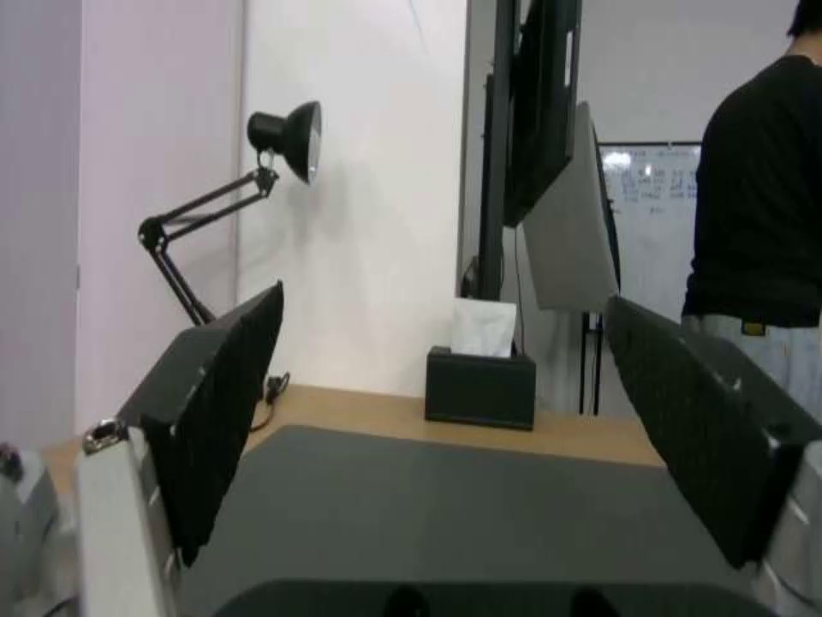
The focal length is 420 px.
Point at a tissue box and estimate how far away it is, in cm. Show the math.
Location: (480, 391)
Edges: (426, 383), (534, 394)
Apparent span = sqrt((534 - 426)^2 + (394 - 383)^2) = 109 px
True span: about 19.7 cm
Distance = focal length * true span / apparent span = 420 * 19.7 / 109 = 75.9 cm
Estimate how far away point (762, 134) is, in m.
1.143
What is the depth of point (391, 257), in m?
0.960
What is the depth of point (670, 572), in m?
0.374
